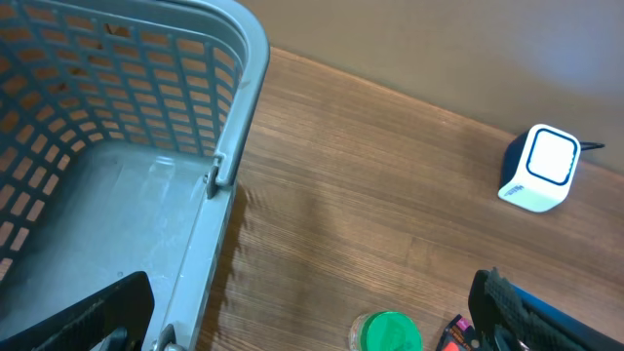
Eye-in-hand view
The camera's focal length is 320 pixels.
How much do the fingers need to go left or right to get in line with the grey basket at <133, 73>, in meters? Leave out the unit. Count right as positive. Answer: -0.190
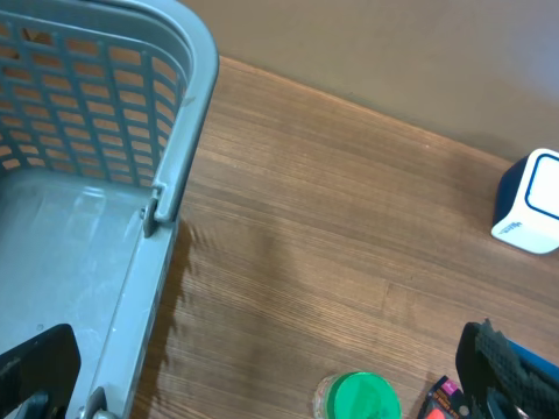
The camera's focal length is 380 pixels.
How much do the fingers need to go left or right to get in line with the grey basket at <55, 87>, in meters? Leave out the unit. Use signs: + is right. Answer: -0.190
